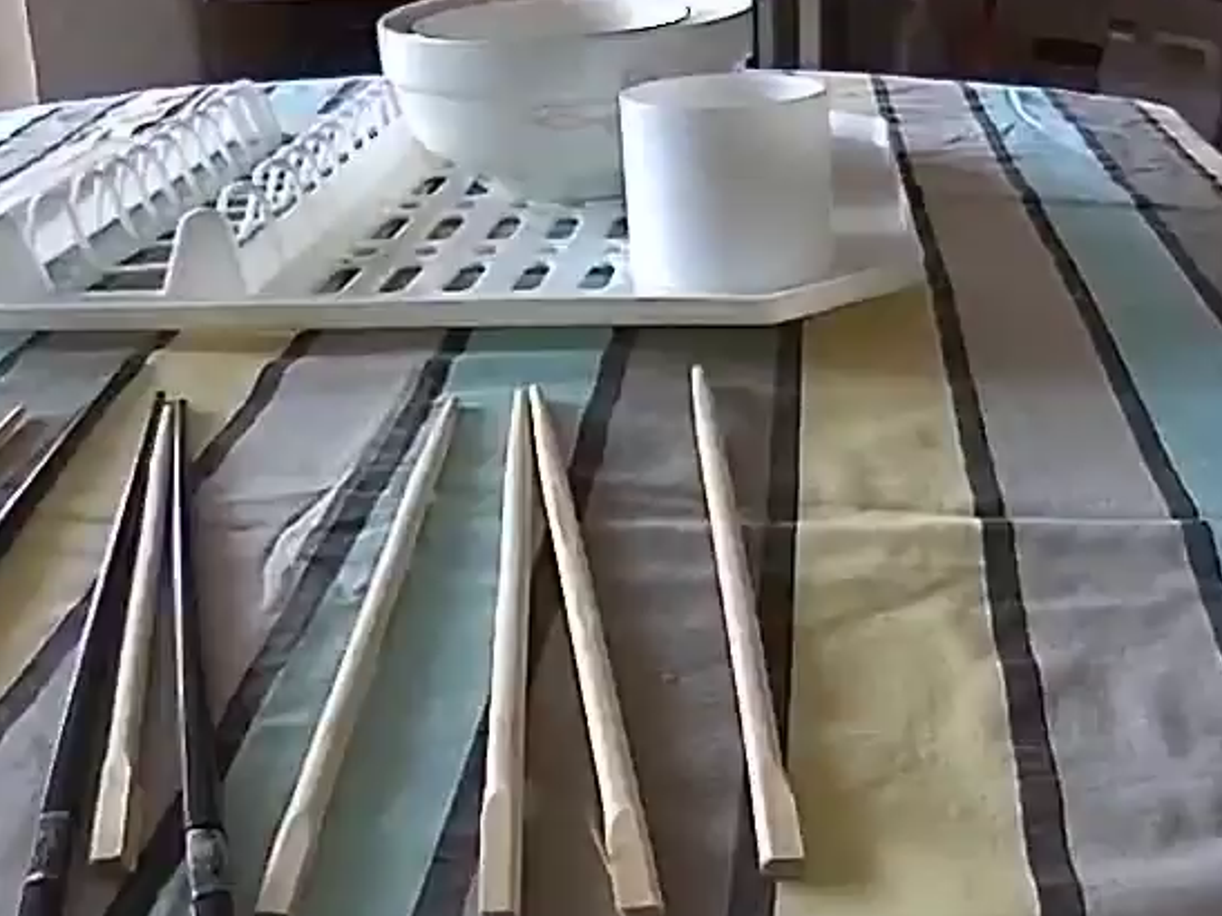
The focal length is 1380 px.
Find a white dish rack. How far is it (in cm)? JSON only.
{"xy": [86, 231], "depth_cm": 51.3}
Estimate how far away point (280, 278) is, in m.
0.48
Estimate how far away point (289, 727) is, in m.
0.27
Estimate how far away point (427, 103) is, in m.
0.51
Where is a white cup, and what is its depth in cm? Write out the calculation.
Position in the image: (731, 161)
Endpoints: (623, 191), (833, 177)
Size in the image = sqrt((833 - 623)^2 + (191 - 177)^2) = 210 px
Actual size ≈ 6.6 cm
Depth = focal length * actual size / size in the image = 1380 * 6.6 / 210 = 43.4 cm
